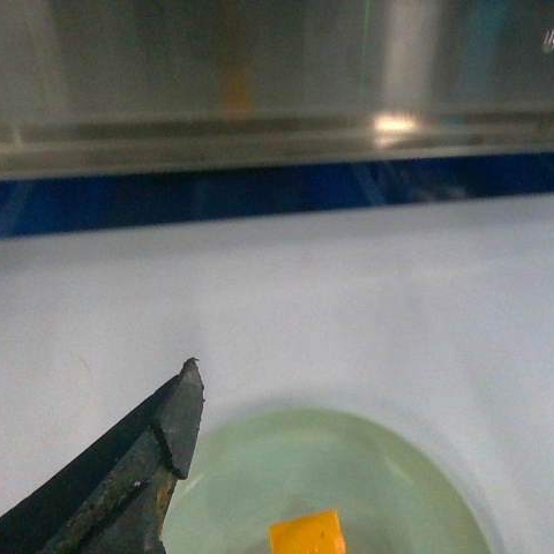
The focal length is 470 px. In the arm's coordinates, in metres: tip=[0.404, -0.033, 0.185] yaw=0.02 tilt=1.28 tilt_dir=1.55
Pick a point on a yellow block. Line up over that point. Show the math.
Yellow block: pixel (307, 534)
Where the gripper would land: (342, 540)
Error right in the picture ≈ -0.014 m
Error up in the picture ≈ 0.002 m
Picture right, in the arm's axes = (cos(yaw), sin(yaw)) = (cos(0.02), sin(0.02)) = (1.000, 0.020)
Picture up, in the arm's axes = (-sin(yaw), cos(yaw)) = (-0.020, 1.000)
Move = error right * picture right + error up * picture up = -0.014 * (1.000, 0.020) + 0.002 * (-0.020, 1.000) = (-0.014, 0.002) m
Target = tip + move = (0.404, -0.033) + (-0.014, 0.002) = (0.390, -0.031) m
Length of the move = sqrt((-0.014)^2 + 0.002^2) = 0.014 m
Lined up before the move (within 0.02 m)? 0.014 < 0.02, so yes
